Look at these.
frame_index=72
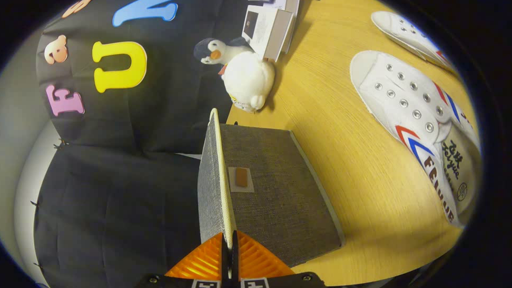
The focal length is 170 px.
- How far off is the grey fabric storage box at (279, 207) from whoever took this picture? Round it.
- Approximately 19 cm.
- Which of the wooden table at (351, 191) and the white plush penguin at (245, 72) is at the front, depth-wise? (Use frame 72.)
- The wooden table.
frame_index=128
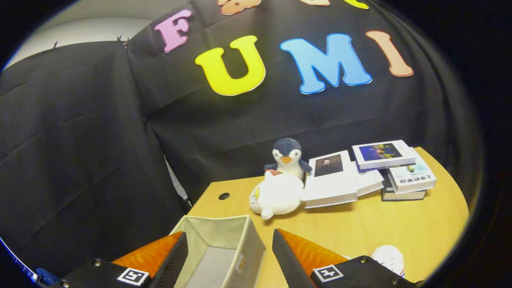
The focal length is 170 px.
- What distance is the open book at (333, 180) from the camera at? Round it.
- Approximately 50 cm.
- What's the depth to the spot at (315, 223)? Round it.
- Approximately 43 cm.
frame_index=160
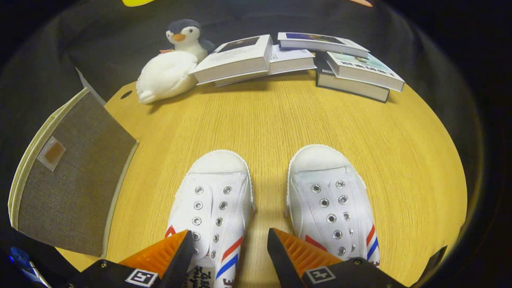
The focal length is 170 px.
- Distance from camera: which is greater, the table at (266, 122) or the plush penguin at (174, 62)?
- The plush penguin.
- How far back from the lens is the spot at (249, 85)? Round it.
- Approximately 37 cm.
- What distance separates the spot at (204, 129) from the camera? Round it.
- Approximately 29 cm.
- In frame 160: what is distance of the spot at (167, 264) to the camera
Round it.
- Approximately 7 cm.
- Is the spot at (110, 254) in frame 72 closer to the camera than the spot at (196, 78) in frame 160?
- Nope.
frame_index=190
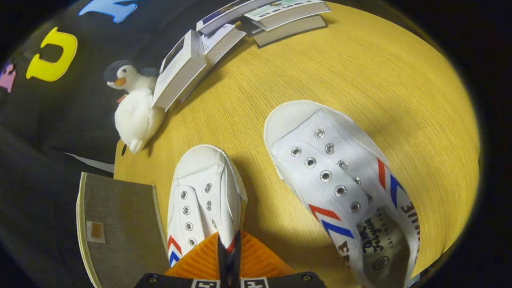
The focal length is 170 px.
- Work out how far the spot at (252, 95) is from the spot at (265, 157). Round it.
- Approximately 12 cm.
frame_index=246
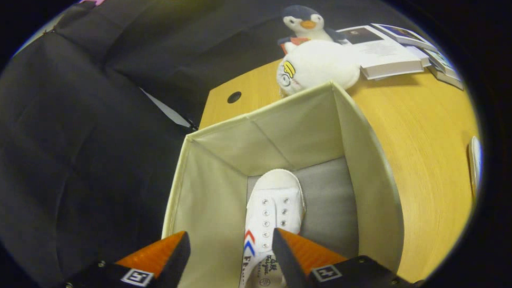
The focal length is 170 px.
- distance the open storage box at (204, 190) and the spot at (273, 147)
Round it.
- Approximately 11 cm.
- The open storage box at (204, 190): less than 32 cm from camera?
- Yep.
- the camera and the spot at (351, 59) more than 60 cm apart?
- Nope.
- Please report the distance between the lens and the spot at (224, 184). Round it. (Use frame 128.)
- Approximately 85 cm.
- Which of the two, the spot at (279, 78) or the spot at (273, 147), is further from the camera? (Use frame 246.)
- The spot at (279, 78).
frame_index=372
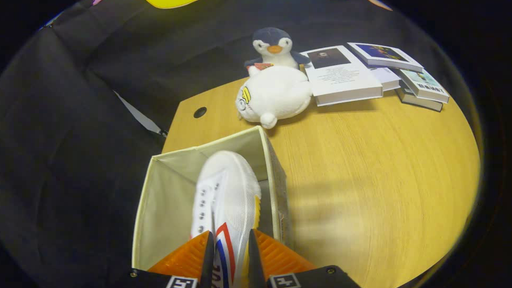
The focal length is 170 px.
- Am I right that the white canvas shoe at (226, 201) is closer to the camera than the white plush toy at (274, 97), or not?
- Yep.
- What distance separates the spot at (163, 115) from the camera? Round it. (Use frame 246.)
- Approximately 77 cm.
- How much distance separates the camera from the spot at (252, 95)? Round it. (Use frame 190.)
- Approximately 27 cm.
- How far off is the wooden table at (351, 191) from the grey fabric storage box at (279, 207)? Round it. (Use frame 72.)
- Approximately 12 cm.
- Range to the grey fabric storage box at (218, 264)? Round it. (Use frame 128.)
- Approximately 35 cm.
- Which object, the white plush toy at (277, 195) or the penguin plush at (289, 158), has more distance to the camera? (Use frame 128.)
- The penguin plush.
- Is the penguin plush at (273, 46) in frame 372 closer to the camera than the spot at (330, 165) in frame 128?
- Yep.
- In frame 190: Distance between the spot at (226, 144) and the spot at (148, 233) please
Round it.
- Approximately 24 cm.
